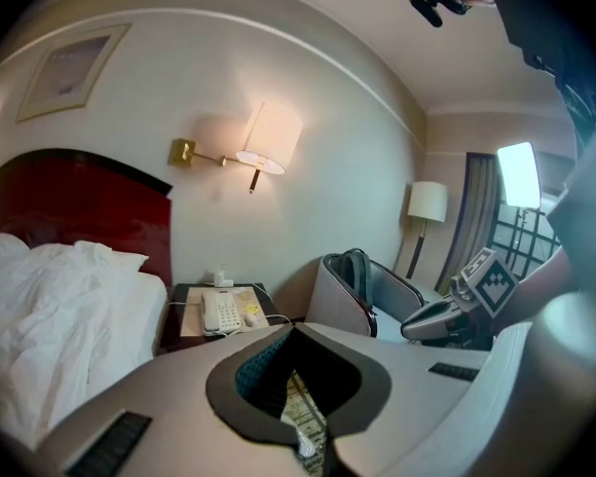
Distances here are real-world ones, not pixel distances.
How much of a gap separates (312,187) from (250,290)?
75.4 centimetres

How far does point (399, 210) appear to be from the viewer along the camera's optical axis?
63.95 inches

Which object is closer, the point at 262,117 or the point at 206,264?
the point at 262,117

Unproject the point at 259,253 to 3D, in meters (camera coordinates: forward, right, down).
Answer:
(0.935, -0.236, 0.091)

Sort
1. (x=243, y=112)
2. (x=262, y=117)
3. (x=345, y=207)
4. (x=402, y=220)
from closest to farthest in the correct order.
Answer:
(x=262, y=117) < (x=243, y=112) < (x=345, y=207) < (x=402, y=220)

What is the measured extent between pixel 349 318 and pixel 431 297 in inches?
39.40

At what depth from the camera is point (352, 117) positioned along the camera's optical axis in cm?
100.7

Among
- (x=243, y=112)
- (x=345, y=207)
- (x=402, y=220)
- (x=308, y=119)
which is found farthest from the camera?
(x=402, y=220)

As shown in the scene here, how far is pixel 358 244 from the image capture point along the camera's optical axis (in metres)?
1.38

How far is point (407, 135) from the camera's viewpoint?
1.42 m

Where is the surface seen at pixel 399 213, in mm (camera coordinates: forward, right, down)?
(1641, 1179, -300)

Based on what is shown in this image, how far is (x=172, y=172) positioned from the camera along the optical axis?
23.38 inches

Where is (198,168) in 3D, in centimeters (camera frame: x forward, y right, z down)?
(65.3, -48.4, -35.2)

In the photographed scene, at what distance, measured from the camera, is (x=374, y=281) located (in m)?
1.27

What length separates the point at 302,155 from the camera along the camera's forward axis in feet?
2.97

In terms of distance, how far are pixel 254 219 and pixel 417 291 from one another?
1.24 meters

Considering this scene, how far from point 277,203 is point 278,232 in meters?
0.18

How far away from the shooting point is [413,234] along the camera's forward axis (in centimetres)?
181.8

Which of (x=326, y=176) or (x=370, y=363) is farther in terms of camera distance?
(x=326, y=176)

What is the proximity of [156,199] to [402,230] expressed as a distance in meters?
2.33

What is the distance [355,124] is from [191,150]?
1141 millimetres

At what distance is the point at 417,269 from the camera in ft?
5.83

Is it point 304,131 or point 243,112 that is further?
point 304,131
